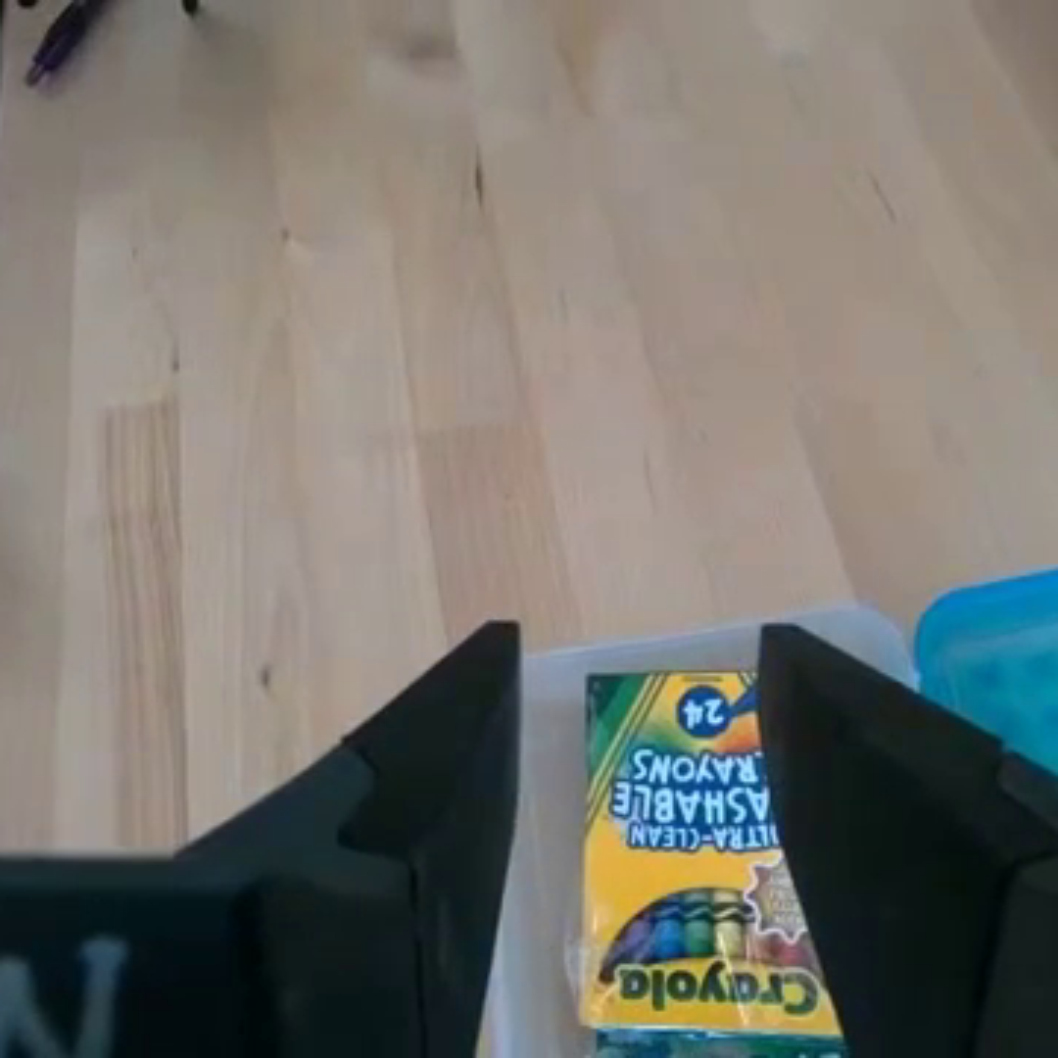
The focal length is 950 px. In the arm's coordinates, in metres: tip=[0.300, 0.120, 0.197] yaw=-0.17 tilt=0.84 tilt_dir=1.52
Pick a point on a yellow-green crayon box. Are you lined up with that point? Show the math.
Yellow-green crayon box: at (697, 941)
Going straight down, the gripper lands at: (659, 884)
Error right in the picture: about 0.010 m
Error up in the picture: about -0.015 m
Picture right, in the arm's axes = (cos(yaw), sin(yaw)) = (cos(-0.17), sin(-0.17)) = (0.986, -0.169)
Picture up, in the arm's axes = (-sin(yaw), cos(yaw)) = (0.169, 0.986)
Move = error right * picture right + error up * picture up = 0.010 * (0.986, -0.169) + (-0.015) * (0.169, 0.986) = (0.007, -0.016) m
Goal = tip + move = (0.300, 0.120) + (0.007, -0.016) = (0.307, 0.104) m
Distance to move = sqrt(0.007^2 + (-0.016)^2) = 0.017 m
Lined up (within 0.02 m)? 0.017 < 0.02, so yes
